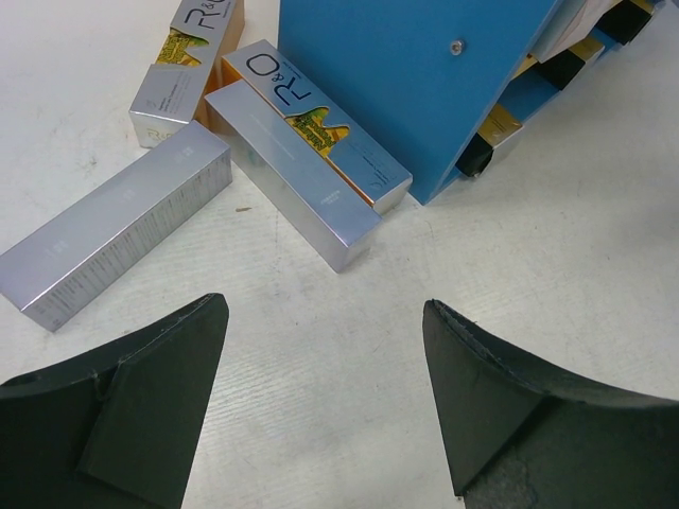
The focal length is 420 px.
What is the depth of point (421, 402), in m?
0.290
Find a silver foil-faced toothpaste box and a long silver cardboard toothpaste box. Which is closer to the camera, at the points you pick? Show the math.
Silver foil-faced toothpaste box: at (206, 29), depth ≈ 35.9 cm
Long silver cardboard toothpaste box: at (69, 260), depth ≈ 24.7 cm
Comparison: 24.7 < 35.9
Closer: long silver cardboard toothpaste box
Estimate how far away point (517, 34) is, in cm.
22.7
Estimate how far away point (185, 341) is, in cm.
11.2
